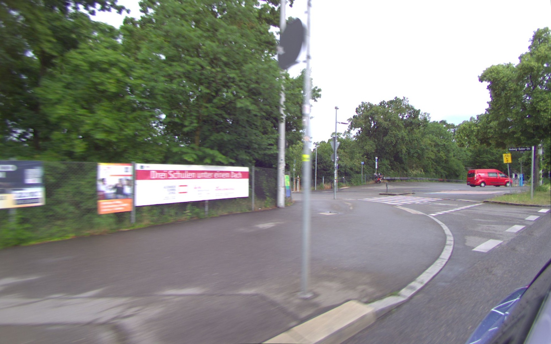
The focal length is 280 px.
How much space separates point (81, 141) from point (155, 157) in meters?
1.94

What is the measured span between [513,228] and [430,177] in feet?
169

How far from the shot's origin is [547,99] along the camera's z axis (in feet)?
61.7

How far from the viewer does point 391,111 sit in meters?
44.0

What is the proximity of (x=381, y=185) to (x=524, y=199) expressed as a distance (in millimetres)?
20595

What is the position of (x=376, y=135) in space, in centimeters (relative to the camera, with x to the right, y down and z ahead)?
(1741, -535, 4738)

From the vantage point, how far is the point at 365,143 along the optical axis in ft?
156

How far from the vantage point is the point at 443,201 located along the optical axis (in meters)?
16.1

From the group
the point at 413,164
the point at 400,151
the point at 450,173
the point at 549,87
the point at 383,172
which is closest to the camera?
the point at 549,87

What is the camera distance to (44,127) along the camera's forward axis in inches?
337

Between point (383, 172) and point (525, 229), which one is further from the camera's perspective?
point (383, 172)

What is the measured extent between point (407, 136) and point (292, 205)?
3457cm

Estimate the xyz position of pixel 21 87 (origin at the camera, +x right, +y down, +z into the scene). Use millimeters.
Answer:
(-8119, -2543, 9235)

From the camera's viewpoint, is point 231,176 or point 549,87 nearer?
point 231,176

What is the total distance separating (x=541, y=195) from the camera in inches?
630

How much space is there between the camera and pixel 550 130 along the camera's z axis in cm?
2025

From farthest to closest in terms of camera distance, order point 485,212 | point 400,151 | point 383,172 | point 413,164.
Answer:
point 413,164
point 400,151
point 383,172
point 485,212

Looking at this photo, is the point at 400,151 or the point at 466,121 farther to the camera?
the point at 400,151

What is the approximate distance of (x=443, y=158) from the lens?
57.1 meters

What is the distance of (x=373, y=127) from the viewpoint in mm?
43181

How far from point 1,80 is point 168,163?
18.1 feet

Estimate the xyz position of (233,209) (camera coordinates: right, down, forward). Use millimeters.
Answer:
(-1312, 1349, 9690)

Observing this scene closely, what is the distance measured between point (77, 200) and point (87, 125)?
1.75 m
